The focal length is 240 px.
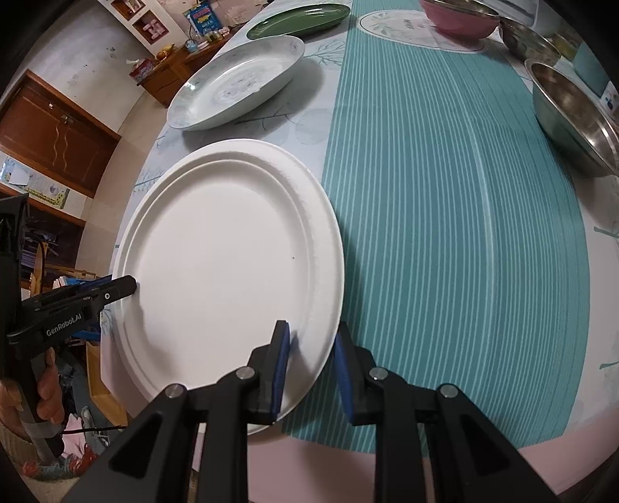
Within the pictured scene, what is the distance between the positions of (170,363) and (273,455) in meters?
0.11

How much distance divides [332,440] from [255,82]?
0.36 meters

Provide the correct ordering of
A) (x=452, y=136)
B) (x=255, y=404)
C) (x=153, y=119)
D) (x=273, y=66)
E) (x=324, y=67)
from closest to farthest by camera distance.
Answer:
(x=255, y=404), (x=452, y=136), (x=324, y=67), (x=273, y=66), (x=153, y=119)

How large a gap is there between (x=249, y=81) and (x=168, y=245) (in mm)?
220

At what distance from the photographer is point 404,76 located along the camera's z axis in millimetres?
166

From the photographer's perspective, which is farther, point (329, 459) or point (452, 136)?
point (452, 136)

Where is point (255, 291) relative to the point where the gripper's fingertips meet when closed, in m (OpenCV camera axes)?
(-0.036, -0.021, 0.018)

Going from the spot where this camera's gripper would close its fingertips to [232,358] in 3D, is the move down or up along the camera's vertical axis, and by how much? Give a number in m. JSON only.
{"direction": "down", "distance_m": 0.025}

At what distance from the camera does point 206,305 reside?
15.7 centimetres

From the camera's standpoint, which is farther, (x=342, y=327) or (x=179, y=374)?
(x=179, y=374)

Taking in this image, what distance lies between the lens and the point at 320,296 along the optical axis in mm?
119

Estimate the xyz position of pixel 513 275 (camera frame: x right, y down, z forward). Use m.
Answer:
(0.131, 0.006, 0.113)

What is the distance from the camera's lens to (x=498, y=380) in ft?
0.33

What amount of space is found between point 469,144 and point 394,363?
169 mm

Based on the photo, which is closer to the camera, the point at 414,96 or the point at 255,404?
the point at 255,404

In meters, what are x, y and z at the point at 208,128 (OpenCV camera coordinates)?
(-0.106, -0.143, 0.199)

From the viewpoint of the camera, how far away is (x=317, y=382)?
0.13 metres

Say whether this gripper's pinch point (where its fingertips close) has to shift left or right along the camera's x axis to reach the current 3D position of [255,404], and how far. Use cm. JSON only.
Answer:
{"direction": "left", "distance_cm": 2.0}

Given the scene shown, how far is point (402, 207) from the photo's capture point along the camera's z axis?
14.2 centimetres

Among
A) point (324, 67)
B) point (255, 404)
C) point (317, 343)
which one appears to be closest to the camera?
point (255, 404)

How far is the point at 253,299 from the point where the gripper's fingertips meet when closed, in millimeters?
44

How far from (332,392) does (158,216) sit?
208 mm

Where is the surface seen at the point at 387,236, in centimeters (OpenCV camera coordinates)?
(4.7, -1.9, 14.1)

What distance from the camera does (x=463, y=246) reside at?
0.13 m

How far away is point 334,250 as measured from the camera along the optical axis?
0.12 m

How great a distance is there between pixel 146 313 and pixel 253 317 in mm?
117

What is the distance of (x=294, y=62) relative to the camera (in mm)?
165
